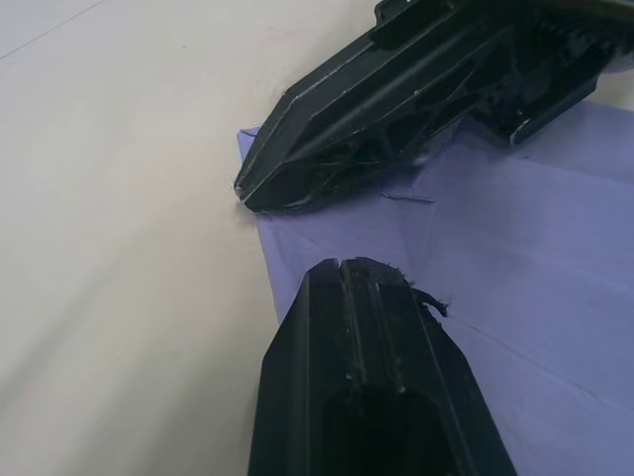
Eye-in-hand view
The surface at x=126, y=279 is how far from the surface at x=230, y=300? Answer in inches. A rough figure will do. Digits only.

1

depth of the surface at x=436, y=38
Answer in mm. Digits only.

81

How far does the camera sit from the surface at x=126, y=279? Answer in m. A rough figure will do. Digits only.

0.10

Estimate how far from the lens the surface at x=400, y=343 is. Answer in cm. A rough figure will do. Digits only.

6

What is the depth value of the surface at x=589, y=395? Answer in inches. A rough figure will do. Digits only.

3

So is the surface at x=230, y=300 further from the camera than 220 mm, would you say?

no

